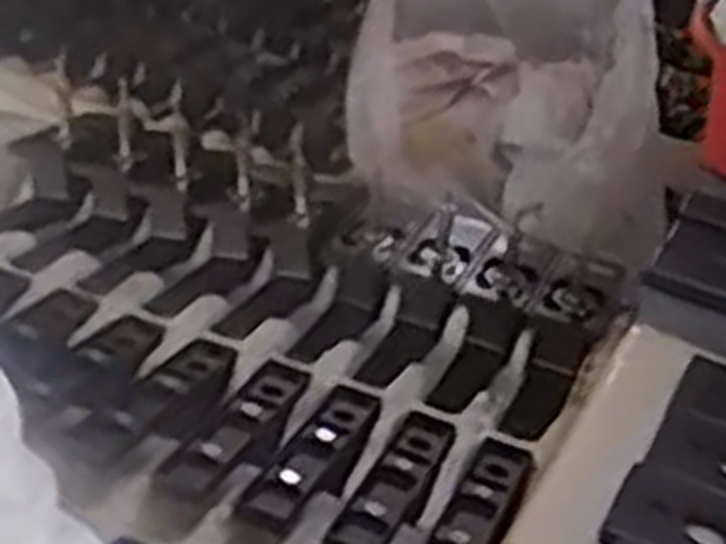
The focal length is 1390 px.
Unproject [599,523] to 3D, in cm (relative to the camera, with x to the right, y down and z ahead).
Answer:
(9.3, 9.9, 54.2)

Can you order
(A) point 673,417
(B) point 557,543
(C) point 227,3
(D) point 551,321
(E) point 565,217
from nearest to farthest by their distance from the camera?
(B) point 557,543
(A) point 673,417
(D) point 551,321
(E) point 565,217
(C) point 227,3

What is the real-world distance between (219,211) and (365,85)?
1.080 ft

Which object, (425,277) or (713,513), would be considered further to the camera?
(425,277)

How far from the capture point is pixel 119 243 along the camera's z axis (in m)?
0.99

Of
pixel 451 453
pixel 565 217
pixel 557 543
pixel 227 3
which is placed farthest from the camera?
pixel 227 3

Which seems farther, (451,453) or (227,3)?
(227,3)

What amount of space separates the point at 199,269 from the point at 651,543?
513 millimetres

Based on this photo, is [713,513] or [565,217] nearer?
[713,513]

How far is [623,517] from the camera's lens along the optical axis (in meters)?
0.55

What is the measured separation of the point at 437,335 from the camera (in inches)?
36.41

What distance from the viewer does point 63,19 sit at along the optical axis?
154.9 centimetres

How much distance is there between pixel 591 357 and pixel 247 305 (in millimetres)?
238

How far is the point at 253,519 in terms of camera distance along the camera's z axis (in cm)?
70.9

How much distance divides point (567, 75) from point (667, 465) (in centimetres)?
85.4

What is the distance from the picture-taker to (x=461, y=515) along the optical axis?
73.6 centimetres

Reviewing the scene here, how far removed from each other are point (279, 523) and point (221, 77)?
87.6 cm

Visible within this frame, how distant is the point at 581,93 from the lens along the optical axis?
1342mm

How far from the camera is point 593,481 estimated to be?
0.56 m

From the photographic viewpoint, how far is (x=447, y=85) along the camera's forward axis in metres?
1.29

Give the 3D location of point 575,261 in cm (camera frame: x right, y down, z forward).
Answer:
(14.3, -0.7, 93.1)

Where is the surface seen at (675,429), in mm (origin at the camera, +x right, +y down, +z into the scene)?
(136, 68, 596)

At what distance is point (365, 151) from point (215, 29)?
0.47m
